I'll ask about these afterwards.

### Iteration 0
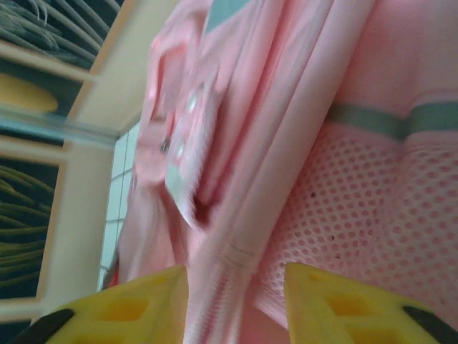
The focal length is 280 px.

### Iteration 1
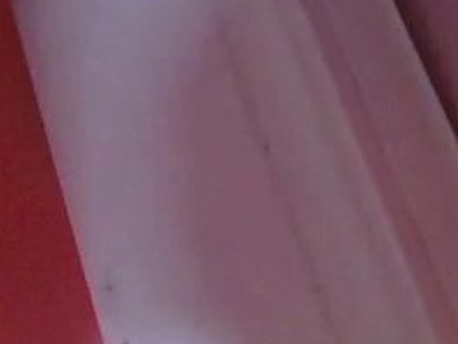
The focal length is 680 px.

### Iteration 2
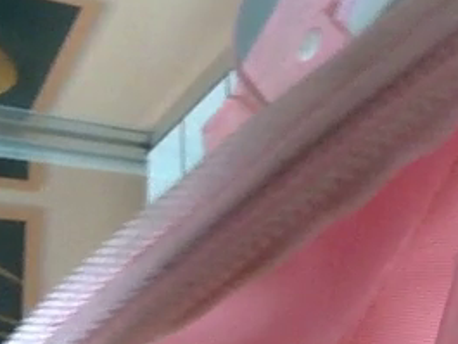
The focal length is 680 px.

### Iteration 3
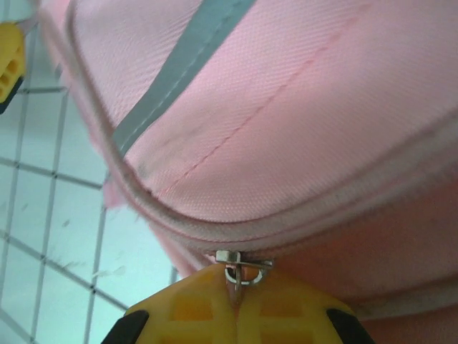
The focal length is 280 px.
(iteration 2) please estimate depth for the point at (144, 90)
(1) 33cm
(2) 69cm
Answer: 2
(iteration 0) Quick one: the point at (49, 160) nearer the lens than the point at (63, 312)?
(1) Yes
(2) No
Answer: 2
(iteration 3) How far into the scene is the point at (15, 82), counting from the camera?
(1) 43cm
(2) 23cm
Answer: 2
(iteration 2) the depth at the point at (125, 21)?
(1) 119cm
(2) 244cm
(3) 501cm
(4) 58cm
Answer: 4
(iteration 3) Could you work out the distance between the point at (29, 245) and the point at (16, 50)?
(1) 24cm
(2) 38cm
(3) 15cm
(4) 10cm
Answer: 1
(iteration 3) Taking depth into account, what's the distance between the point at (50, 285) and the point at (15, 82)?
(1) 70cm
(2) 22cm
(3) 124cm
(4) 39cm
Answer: 2
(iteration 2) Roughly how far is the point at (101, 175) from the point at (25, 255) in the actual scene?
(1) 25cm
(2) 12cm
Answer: 2
